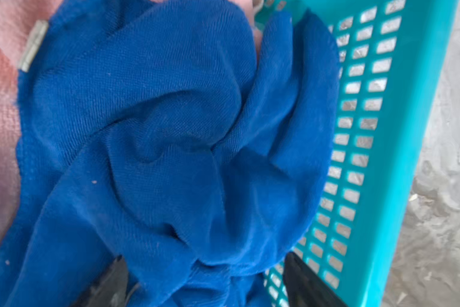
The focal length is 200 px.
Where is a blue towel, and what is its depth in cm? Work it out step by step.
Pixel: (232, 116)
Edges: (17, 145), (320, 195)
Apparent size = √((320 - 17)² + (195 - 145)²) = 307 px
Real size ≈ 17.7 cm
Depth = focal length · real size / apparent size = 200 · 17.7 / 307 = 11.5 cm
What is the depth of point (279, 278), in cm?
17.0
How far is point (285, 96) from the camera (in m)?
0.118
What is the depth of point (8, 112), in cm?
10.2
